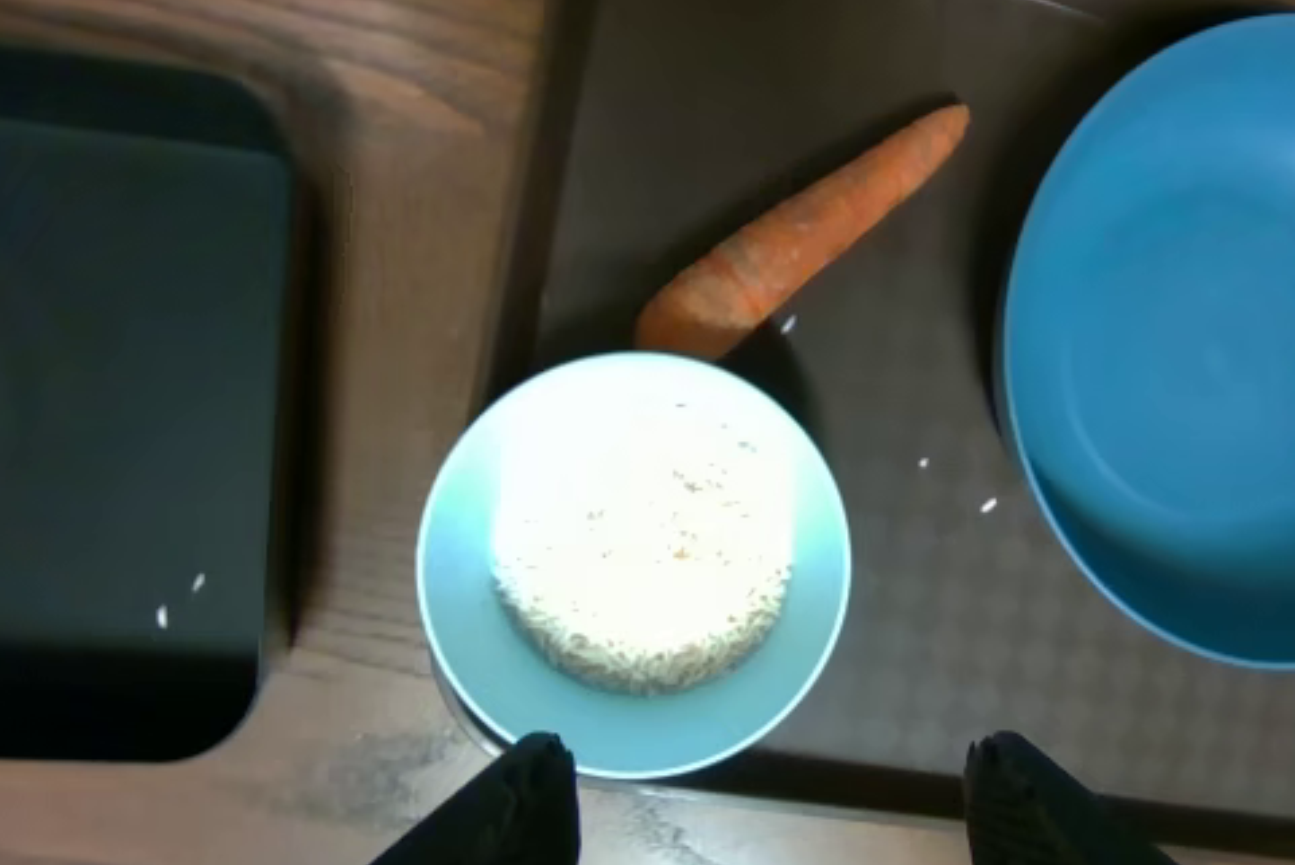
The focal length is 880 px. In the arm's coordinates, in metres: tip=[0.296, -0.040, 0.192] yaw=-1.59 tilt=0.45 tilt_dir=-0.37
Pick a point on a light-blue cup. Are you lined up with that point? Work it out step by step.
Light-blue cup: pixel (655, 737)
Going straight down, the gripper lands at: (665, 559)
Offset right in the picture ≈ -0.003 m
Offset up in the picture ≈ -0.051 m
Picture right, in the arm's axes = (cos(yaw), sin(yaw)) = (cos(-1.59), sin(-1.59)) = (-0.019, -1.000)
Picture up, in the arm's axes = (-sin(yaw), cos(yaw)) = (1.000, -0.019)
Move = offset right × picture right + offset up × picture up = -0.003 × (-0.019, -1.000) + (-0.051) × (1.000, -0.019) = (-0.051, 0.004) m
Goal = tip + move = (0.296, -0.040) + (-0.051, 0.004) = (0.245, -0.036) m
Distance to move = √((-0.051)² + 0.004²) = 0.051 m
Lined up (within 0.02 m)? 0.051 ≥ 0.02, so no
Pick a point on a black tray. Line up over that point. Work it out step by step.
Black tray: pixel (720, 87)
Going straight down, the gripper lands at: (665, 559)
Offset right in the picture ≈ 0.017 m
Offset up in the picture ≈ 0.152 m
Picture right, in the arm's axes = (cos(yaw), sin(yaw)) = (cos(-1.59), sin(-1.59)) = (-0.019, -1.000)
Picture up, in the arm's axes = (-sin(yaw), cos(yaw)) = (1.000, -0.019)
Move = offset right × picture right + offset up × picture up = 0.017 × (-0.019, -1.000) + 0.152 × (1.000, -0.019) = (0.152, -0.020) m
Goal = tip + move = (0.296, -0.040) + (0.152, -0.020) = (0.448, -0.060) m
Distance to move = √(0.152² + (-0.020)²) = 0.153 m
Already lined up (within 0.02 m)? 0.153 ≥ 0.02, so no
